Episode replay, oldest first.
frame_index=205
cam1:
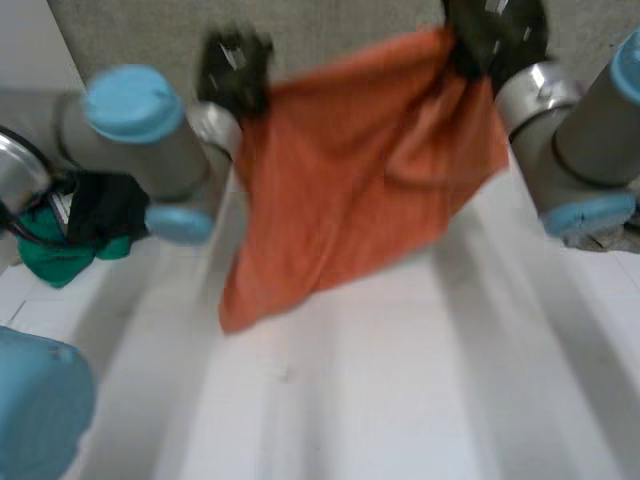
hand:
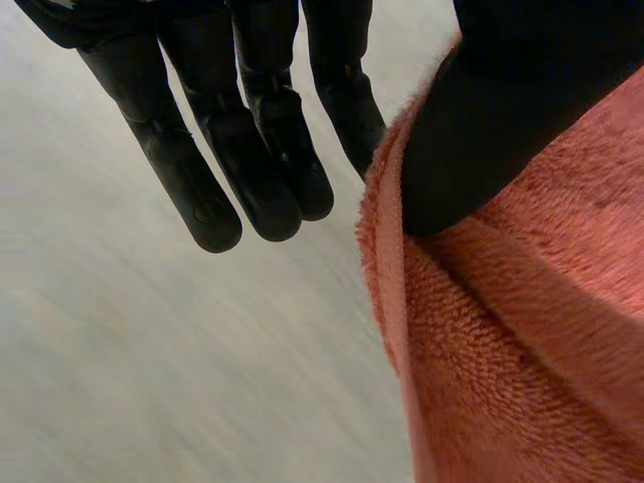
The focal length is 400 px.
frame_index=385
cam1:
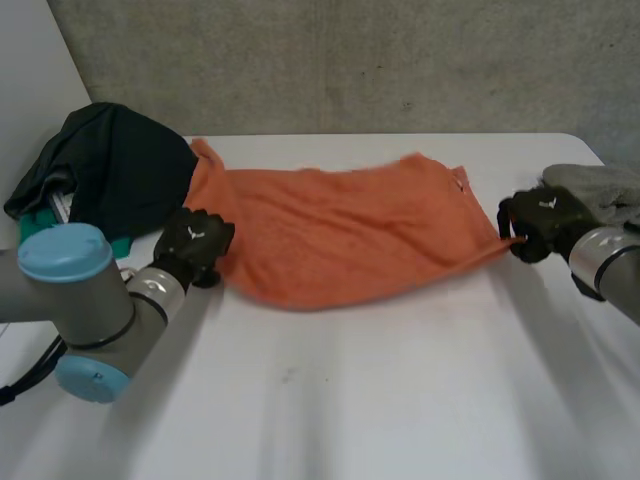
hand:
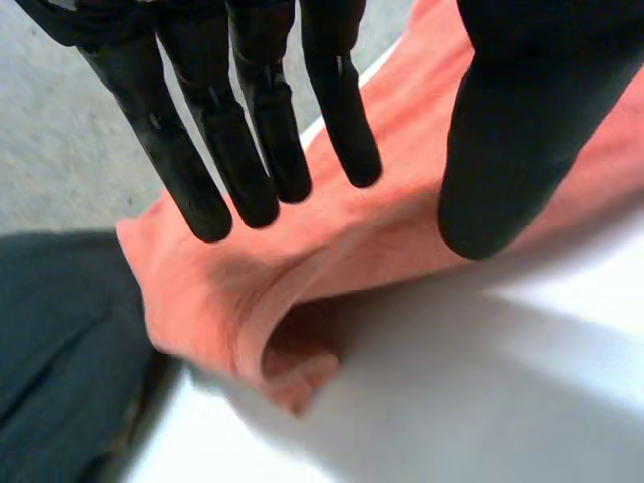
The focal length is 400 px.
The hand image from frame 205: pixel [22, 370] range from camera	17 inches.
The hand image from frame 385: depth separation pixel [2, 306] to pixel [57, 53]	11 inches.
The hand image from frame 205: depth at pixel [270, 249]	20 inches.
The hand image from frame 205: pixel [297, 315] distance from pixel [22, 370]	12 inches.
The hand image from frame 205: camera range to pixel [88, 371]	17 inches.
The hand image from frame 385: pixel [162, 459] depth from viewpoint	8 inches.
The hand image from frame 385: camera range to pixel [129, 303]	10 inches.
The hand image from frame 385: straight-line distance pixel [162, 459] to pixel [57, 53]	20 inches.
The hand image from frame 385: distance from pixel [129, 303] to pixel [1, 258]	3 inches.
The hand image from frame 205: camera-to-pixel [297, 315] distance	19 inches.
